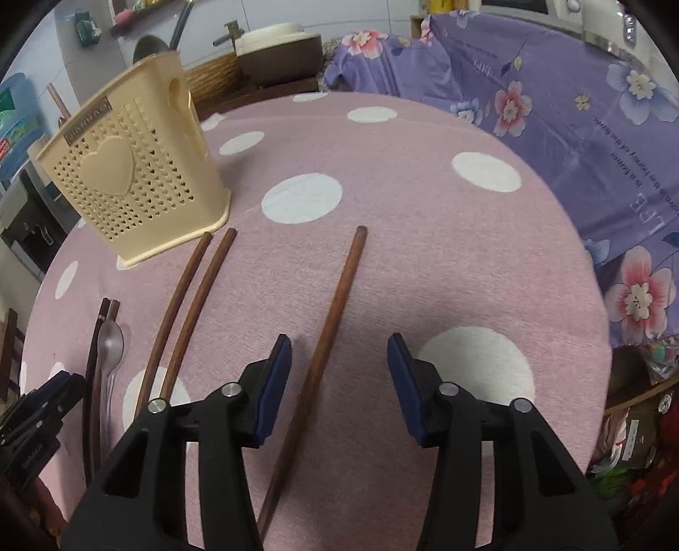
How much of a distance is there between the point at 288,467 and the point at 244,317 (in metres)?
0.090

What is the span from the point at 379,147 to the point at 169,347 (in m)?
0.260

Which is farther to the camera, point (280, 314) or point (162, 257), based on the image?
point (162, 257)

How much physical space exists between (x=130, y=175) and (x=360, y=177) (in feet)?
0.629

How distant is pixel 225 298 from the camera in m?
0.160

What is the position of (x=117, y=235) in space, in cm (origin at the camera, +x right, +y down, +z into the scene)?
(-20.4, -3.5, 17.4)

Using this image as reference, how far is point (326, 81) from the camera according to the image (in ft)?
1.876

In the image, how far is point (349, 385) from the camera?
11.9 cm

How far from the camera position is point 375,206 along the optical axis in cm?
19.1

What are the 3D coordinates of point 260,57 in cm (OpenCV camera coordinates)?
(-20.1, -55.2, 46.9)

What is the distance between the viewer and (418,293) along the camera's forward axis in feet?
0.469

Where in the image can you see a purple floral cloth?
(573, 127)

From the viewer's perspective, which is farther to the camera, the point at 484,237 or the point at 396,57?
the point at 396,57

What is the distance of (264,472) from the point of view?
9.5 cm

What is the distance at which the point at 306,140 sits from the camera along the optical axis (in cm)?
28.1

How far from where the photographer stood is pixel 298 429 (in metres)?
0.108

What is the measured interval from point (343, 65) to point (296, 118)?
0.385 metres

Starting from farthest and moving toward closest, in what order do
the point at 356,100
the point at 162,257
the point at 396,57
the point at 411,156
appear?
the point at 396,57, the point at 356,100, the point at 411,156, the point at 162,257

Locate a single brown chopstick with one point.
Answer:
[335,305]
